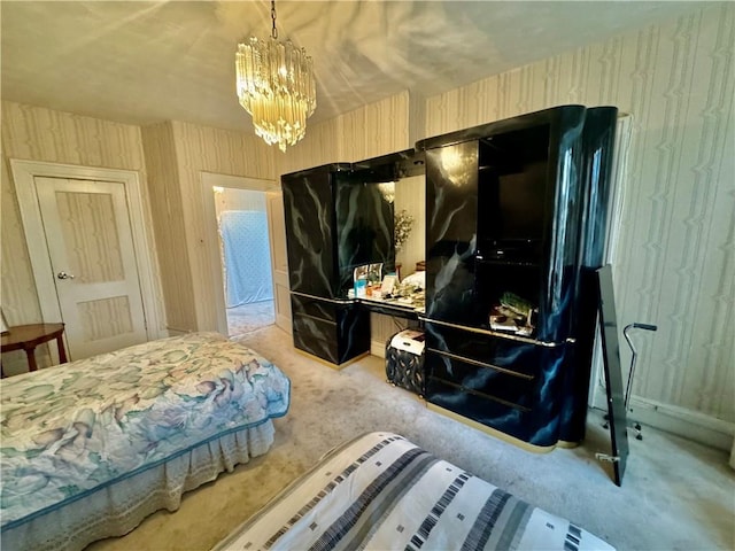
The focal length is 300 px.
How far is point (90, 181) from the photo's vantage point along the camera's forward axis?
3.17 metres

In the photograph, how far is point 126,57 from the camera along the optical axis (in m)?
2.12

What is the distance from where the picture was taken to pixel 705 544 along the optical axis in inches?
53.2

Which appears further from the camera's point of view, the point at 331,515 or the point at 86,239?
the point at 86,239

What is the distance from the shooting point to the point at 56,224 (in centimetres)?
300

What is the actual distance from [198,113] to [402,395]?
3.45m

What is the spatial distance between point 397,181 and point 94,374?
9.23 ft

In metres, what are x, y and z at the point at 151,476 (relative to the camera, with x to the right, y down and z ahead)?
(-1.11, 1.03, 1.52)

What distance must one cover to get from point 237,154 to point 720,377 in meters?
4.82

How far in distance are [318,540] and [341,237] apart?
2.32 meters

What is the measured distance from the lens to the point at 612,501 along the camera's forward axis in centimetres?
156

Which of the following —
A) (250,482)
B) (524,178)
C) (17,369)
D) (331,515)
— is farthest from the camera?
(17,369)

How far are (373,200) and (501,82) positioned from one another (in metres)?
1.44

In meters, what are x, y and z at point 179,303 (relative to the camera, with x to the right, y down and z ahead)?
(-2.29, 0.34, 3.62)

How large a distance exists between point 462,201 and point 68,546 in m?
2.67

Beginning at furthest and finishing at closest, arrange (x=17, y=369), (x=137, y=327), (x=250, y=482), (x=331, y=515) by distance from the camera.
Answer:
(x=137, y=327) → (x=17, y=369) → (x=250, y=482) → (x=331, y=515)

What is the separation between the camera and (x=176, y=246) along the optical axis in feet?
11.5

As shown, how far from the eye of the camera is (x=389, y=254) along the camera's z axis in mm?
3176

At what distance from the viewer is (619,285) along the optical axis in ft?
6.86

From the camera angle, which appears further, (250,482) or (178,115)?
(178,115)

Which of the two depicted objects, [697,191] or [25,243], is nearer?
[697,191]

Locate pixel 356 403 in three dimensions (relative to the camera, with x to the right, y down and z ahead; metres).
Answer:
(-0.09, 1.07, 2.48)

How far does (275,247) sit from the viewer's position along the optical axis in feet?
13.6
